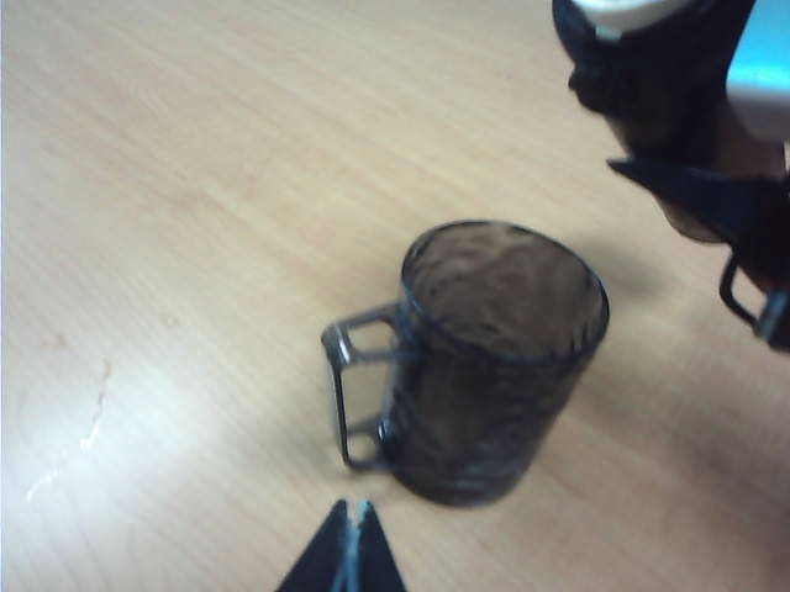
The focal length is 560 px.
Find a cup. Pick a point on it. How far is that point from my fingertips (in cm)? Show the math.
Where the fingertips would meet: at (350, 521), depth ≈ 9.5 cm
Cup: at (494, 359), depth ≈ 17.6 cm
Forward = object depth - fingertip depth = 17.6 - 9.5 = 8.1 cm
Right of the fingertips ≈ 3.7 cm
Down from the fingertips ≈ -1.8 cm
Straight-line distance = √(forward² + right² + down²) = √(8.1² + 3.7² + (-1.8)²) = 9.1 cm
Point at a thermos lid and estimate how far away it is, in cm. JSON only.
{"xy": [656, 62], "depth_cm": 16.3}
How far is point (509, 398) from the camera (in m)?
0.188
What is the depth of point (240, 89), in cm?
49.9
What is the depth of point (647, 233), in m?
0.422
